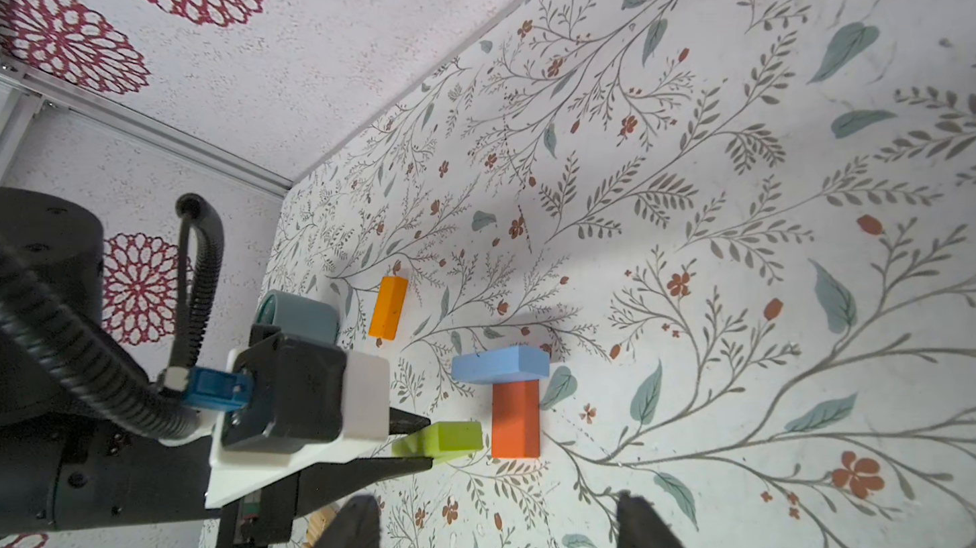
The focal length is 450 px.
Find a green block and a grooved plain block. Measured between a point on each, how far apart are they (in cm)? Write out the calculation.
Green block: pixel (446, 440), depth ~ 24.6 cm
Grooved plain block: pixel (513, 365), depth ~ 25.9 cm
Offset across the image ~ 5.2 cm
Depth offset = 25.9 - 24.6 = 1.3 cm
Total distance = sqrt(offset across the image**2 + depth offset**2) = sqrt(5.2**2 + 1.3**2) = 5.4 cm
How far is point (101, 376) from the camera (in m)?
0.107
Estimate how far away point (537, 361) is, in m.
0.270
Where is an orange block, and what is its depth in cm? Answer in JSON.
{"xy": [392, 292], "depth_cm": 44.1}
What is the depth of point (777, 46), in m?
0.246
